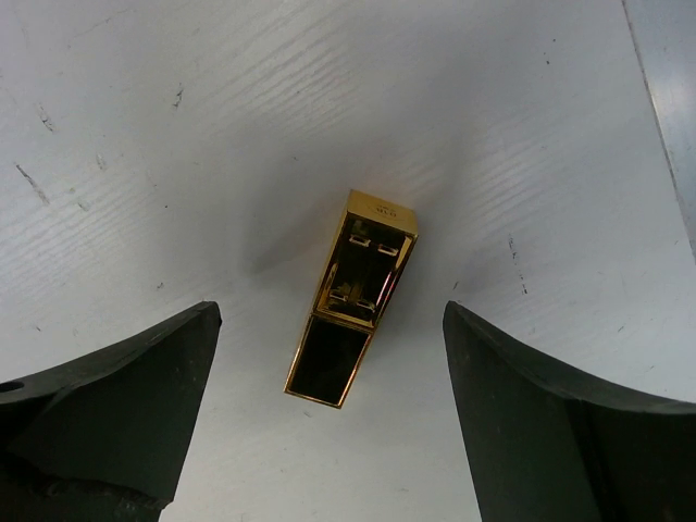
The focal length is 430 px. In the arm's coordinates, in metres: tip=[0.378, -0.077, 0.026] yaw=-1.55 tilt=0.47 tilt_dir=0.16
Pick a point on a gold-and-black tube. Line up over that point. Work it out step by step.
Gold-and-black tube: at (353, 294)
Spot straight below the gripper: (330, 314)
Error right in the picture: about 0.009 m
Error up in the picture: about 0.012 m
Picture right, in the arm's axes = (cos(yaw), sin(yaw)) = (cos(-1.55), sin(-1.55)) = (0.021, -1.000)
Picture up, in the arm's axes = (-sin(yaw), cos(yaw)) = (1.000, 0.021)
Move = error right * picture right + error up * picture up = 0.009 * (0.021, -1.000) + 0.012 * (1.000, 0.021) = (0.012, -0.009) m
Goal = tip + move = (0.378, -0.077) + (0.012, -0.009) = (0.390, -0.086) m
Length of the move = sqrt(0.012^2 + (-0.009)^2) = 0.015 m
Lined up before moving (within 0.02 m)? 0.015 < 0.02, so yes
